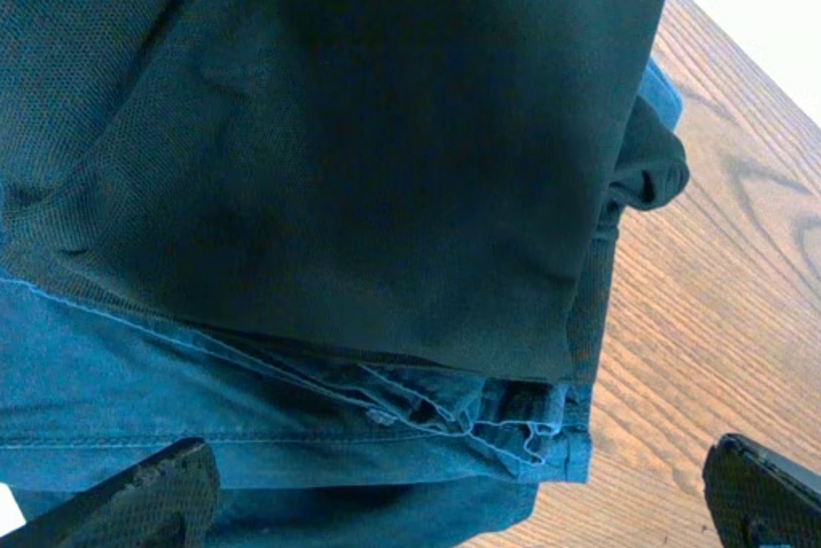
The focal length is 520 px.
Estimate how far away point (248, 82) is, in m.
0.149
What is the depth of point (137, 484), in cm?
7.2
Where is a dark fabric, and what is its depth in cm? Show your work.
Pixel: (315, 171)
Edges: (4, 185), (682, 185)
Apparent span = 682 - 4 = 678 px
True span ≈ 22.5 cm
Depth = focal length × true span / apparent span = 520 × 22.5 / 678 = 17.3 cm
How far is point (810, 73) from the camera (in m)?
0.426
